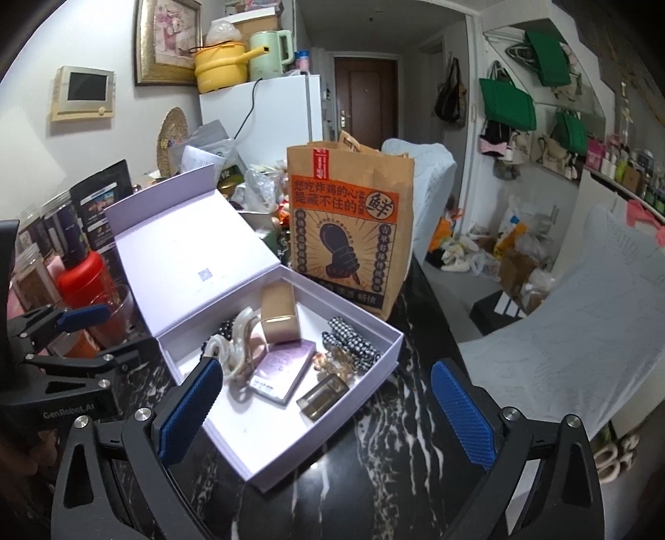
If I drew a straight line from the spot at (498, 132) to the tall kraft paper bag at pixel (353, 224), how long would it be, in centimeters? 178.4 cm
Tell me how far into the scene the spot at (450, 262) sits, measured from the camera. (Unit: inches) Around 67.6 in.
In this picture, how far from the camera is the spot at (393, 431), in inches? Looks like 9.2 in.
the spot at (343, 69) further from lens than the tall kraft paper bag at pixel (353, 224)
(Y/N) Y.
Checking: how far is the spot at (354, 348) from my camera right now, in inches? That's 11.3 in.
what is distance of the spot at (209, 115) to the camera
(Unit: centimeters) The depth is 80.7 cm.
